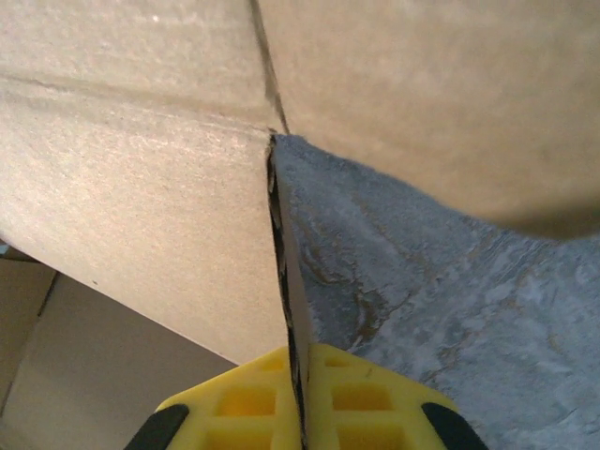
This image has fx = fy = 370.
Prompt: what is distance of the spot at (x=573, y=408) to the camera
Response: 0.186m

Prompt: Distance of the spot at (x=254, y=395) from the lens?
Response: 0.071m

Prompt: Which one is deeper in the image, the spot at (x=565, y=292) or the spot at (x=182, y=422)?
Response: The spot at (x=565, y=292)

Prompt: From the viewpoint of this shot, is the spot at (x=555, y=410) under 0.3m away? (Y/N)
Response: Y

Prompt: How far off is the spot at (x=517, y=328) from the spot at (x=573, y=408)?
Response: 0.044m

